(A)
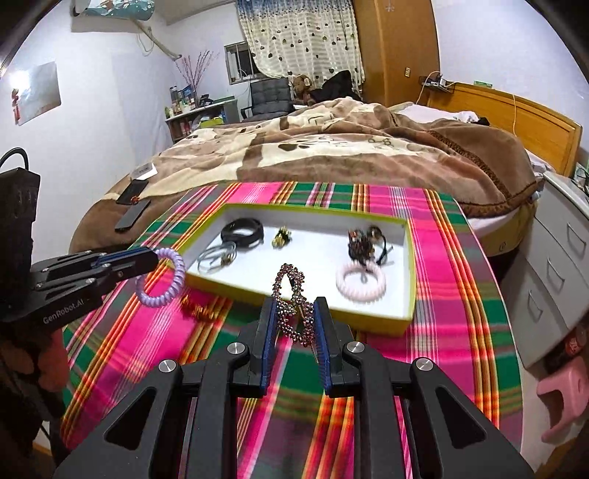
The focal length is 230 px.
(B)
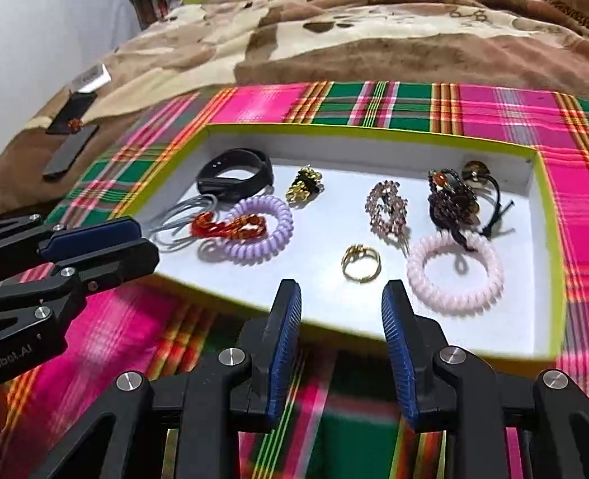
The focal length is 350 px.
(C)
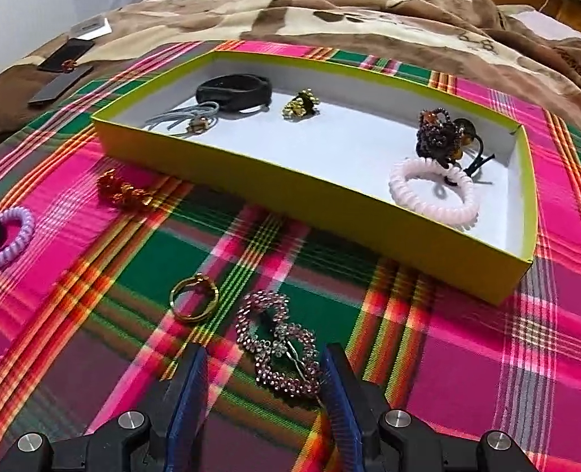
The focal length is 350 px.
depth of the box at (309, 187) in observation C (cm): 15.8
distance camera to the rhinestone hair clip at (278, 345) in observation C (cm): 13.2
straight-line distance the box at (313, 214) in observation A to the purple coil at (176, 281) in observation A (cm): 21.0
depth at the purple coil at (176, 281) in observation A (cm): 15.9
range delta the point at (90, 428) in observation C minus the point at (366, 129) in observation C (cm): -13.9
